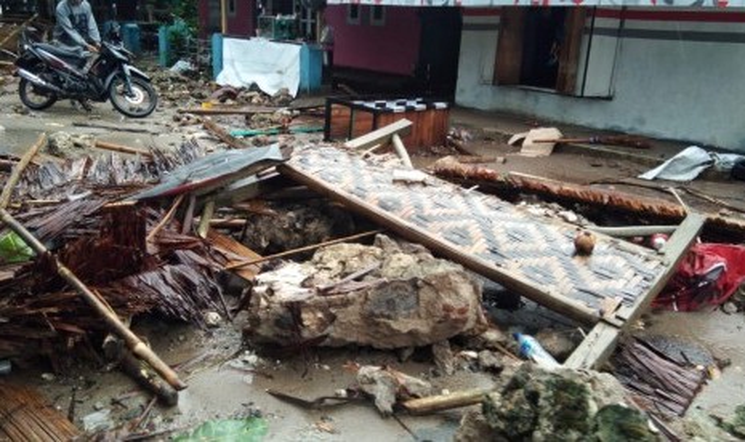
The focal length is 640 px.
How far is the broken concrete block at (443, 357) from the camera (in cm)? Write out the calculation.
Endpoints: (438, 342), (449, 375)
Real size ≈ 20.0 cm
Size in the image = √((449 − 438)² + (375 − 342)²) = 35 px
Depth = focal length × real size / size in the image = 640 × 20.0 / 35 = 365.7 cm
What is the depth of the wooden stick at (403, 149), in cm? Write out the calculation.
Endpoints: (393, 134), (411, 168)
Real size ≈ 39.8 cm
Size in the image = √((411 − 393)² + (168 − 134)²) = 38 px
Depth = focal length × real size / size in the image = 640 × 39.8 / 38 = 670.3 cm
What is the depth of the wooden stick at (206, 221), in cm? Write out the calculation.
Endpoints: (211, 199), (201, 238)
Real size ≈ 29.8 cm
Size in the image = √((211 − 201)² + (238 − 199)²) = 40 px
Depth = focal length × real size / size in the image = 640 × 29.8 / 40 = 476.8 cm
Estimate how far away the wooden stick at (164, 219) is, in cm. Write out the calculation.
Endpoints: (183, 195), (146, 242)
Real size ≈ 41.3 cm
Size in the image = √((183 − 146)² + (242 − 195)²) = 60 px
Depth = focal length × real size / size in the image = 640 × 41.3 / 60 = 440.5 cm
